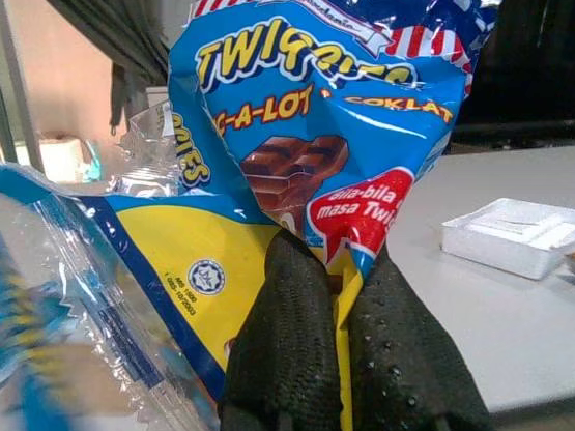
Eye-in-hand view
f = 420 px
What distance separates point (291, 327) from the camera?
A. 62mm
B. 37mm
A. 62mm

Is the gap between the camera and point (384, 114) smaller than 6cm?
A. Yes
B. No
B. No

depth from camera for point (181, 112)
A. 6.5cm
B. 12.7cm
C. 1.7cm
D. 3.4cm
B. 12.7cm

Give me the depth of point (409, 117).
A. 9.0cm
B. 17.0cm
A. 9.0cm

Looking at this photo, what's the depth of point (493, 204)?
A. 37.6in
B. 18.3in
B. 18.3in

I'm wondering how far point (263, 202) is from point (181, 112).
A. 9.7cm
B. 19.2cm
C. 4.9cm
C. 4.9cm

